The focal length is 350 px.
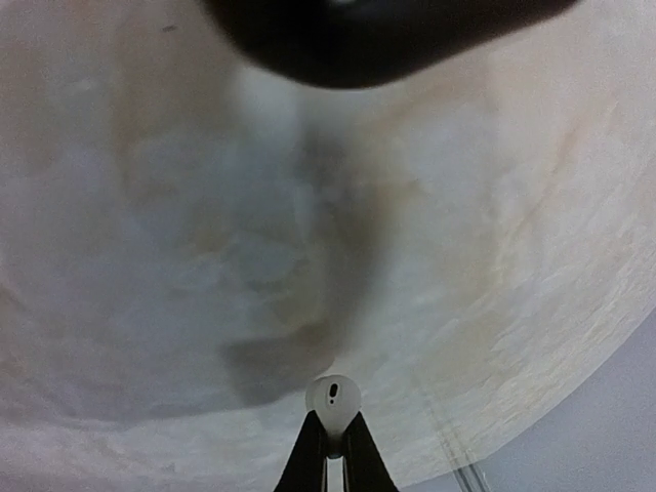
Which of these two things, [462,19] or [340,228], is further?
[340,228]

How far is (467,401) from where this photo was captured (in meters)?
0.19

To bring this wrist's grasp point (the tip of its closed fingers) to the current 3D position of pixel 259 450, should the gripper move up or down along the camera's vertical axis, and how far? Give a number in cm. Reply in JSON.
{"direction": "down", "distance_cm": 5.0}

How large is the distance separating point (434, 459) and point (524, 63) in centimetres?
35.1

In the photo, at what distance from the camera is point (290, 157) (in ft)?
0.21

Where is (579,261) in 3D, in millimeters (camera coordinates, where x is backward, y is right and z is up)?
(-126, 109, -7)

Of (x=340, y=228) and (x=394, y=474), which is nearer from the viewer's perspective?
(x=340, y=228)

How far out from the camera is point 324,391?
9.0cm

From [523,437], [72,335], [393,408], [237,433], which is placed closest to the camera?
[72,335]

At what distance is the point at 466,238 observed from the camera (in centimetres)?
9.3

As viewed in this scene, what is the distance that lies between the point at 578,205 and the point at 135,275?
13.6cm

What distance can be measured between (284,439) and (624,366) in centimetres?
41.7

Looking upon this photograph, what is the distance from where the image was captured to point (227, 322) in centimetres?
8.8

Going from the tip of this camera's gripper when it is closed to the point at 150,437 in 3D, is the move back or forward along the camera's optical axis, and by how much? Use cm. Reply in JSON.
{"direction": "forward", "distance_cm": 2.8}

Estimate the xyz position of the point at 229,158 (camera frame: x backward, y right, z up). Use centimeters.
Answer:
(-6.1, -1.8, 1.6)

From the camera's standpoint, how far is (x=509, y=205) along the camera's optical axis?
3.54 inches

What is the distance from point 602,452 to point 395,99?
50.5 cm

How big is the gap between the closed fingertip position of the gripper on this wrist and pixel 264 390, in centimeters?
3.2

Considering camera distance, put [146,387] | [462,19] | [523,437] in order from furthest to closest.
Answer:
[523,437] → [146,387] → [462,19]

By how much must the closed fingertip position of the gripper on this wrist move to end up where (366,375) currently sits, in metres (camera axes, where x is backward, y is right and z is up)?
(-0.034, 0.013, 0.003)

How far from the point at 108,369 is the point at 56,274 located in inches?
1.57

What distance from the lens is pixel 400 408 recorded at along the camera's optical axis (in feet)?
0.53

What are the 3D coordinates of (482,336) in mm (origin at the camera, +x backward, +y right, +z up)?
(-137, 65, -39)

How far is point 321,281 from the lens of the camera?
0.09 meters

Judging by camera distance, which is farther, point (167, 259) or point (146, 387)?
point (146, 387)

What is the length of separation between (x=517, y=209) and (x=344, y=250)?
0.174 feet

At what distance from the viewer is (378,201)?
77mm
